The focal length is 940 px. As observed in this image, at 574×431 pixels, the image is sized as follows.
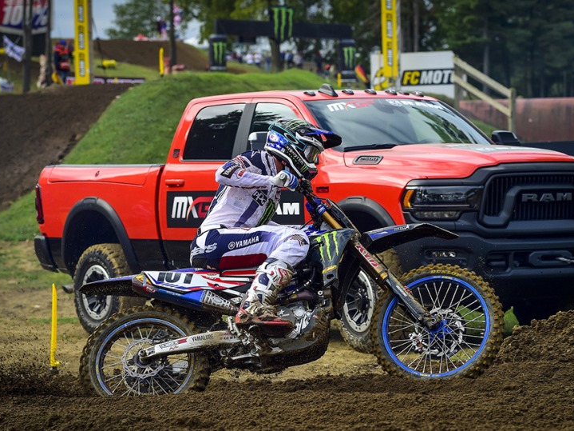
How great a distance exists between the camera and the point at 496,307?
562cm

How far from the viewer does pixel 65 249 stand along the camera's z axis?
31.5ft

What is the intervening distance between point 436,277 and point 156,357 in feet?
5.89

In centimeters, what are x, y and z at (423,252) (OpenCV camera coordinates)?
(103, 28, 703)

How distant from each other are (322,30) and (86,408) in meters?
35.6

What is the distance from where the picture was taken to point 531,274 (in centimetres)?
688

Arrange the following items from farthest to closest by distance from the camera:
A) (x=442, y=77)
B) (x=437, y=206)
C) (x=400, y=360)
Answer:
(x=442, y=77) > (x=437, y=206) > (x=400, y=360)

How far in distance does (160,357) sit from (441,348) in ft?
5.67

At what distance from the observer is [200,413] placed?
5085 millimetres

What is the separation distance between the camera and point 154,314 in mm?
5860

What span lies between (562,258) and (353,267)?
76.9 inches

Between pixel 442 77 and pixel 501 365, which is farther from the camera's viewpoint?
pixel 442 77

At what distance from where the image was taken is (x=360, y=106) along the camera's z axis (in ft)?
27.4

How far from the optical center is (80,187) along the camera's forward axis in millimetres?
9434

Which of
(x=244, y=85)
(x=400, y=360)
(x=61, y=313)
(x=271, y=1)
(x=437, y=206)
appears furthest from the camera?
(x=271, y=1)

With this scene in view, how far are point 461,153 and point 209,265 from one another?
2389 mm

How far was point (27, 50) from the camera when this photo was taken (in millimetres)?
38841

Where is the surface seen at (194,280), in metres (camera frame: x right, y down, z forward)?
(-0.59, 0.41, 5.94)

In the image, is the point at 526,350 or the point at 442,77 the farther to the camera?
the point at 442,77

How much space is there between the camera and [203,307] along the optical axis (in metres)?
5.84

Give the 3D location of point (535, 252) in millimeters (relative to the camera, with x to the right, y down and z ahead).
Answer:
(1846, 273, 6951)

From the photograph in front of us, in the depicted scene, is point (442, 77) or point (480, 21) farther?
point (480, 21)

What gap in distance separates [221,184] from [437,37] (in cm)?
6189
